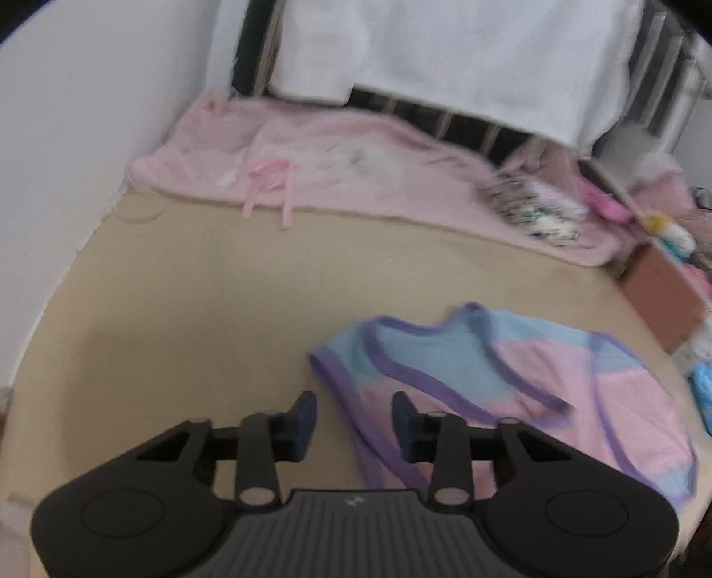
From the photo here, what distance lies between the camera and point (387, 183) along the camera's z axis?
41.2 cm

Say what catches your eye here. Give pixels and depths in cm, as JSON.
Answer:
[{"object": "tan table", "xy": [200, 311], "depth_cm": 21.8}]

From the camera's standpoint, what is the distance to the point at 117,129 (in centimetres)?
24.5

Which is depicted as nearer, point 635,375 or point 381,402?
point 381,402

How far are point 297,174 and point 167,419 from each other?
327mm

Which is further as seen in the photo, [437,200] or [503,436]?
[437,200]

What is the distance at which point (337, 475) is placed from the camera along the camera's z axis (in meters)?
0.169

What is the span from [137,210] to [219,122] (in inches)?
9.85

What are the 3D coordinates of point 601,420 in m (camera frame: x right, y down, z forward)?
(0.248, 0.097, 0.255)

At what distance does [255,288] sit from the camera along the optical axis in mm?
250

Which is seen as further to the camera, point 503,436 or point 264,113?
point 264,113

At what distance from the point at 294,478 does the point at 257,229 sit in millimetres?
233

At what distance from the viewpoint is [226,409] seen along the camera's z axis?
177 mm

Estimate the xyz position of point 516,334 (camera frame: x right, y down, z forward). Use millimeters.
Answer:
(160, 11, 302)

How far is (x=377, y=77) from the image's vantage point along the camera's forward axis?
481 mm

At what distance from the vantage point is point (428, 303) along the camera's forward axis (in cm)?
29.9

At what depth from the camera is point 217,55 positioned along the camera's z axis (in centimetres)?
48.8

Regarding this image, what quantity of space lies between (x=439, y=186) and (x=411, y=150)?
0.410 ft
